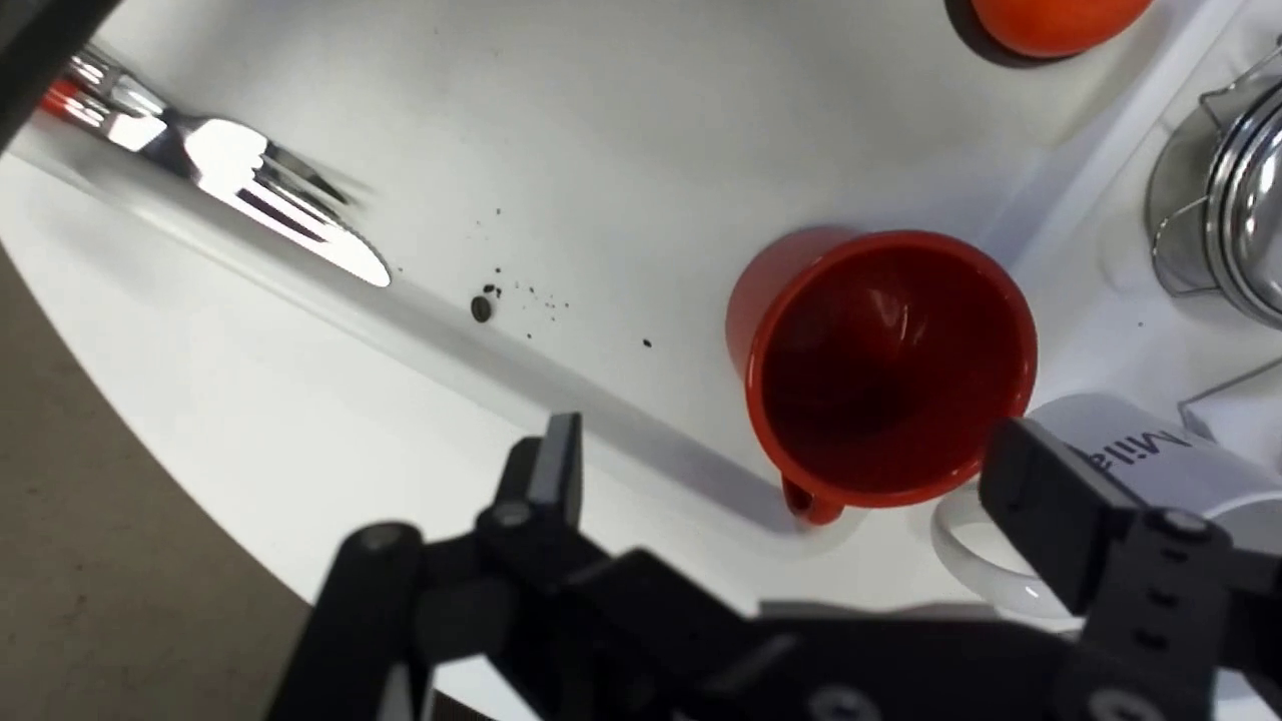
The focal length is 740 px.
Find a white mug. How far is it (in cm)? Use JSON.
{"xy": [1141, 446], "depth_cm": 26.0}
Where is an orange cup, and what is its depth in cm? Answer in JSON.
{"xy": [892, 365], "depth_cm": 30.3}
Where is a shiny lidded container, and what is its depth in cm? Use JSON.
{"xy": [1238, 209], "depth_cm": 26.2}
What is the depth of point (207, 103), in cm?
27.8
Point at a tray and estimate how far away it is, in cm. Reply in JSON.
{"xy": [620, 140], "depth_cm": 28.4}
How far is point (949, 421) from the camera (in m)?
0.253
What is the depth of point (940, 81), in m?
0.280
